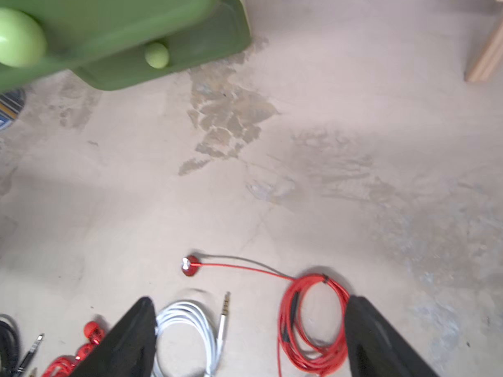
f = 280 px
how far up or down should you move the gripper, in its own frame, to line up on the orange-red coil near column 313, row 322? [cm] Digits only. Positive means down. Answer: 11.7
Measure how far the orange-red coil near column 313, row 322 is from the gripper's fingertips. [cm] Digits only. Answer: 14.8
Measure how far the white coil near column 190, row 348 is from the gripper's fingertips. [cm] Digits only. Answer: 17.5
